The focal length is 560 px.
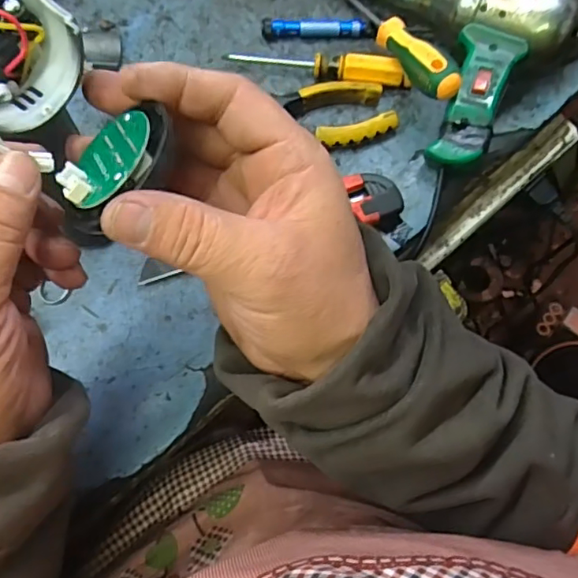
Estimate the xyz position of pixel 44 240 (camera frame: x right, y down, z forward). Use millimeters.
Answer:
(-102, -20, 231)

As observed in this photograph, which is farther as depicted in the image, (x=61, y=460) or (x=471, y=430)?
(x=471, y=430)

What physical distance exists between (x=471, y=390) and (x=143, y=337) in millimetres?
215

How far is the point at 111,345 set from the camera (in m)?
0.370

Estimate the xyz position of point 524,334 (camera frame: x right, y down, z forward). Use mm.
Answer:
(479, 93, 1148)

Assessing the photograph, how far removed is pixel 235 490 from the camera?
1.173ft

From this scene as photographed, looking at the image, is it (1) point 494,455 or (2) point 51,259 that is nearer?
(2) point 51,259

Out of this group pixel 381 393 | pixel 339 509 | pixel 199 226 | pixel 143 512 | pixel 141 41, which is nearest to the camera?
pixel 199 226

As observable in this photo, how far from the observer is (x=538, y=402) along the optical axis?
283 millimetres

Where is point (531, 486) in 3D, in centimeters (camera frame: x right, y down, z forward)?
(11.8, 9.7, 27.6)

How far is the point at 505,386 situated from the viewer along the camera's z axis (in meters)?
0.273

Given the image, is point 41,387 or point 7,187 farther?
point 41,387

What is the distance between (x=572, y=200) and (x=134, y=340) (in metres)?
1.207

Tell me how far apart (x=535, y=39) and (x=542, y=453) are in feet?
0.969

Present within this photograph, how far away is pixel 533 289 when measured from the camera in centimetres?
123.2

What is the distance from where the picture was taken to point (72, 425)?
0.226 metres

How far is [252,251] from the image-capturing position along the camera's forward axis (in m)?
0.205

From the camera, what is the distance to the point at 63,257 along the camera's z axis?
23.4 centimetres

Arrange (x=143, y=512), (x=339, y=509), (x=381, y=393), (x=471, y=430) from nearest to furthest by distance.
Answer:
(x=381, y=393), (x=471, y=430), (x=339, y=509), (x=143, y=512)

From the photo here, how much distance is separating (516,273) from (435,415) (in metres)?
1.077

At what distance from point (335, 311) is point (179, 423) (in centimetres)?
17.4

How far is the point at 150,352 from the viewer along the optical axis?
14.55 inches

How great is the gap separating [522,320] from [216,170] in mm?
1054
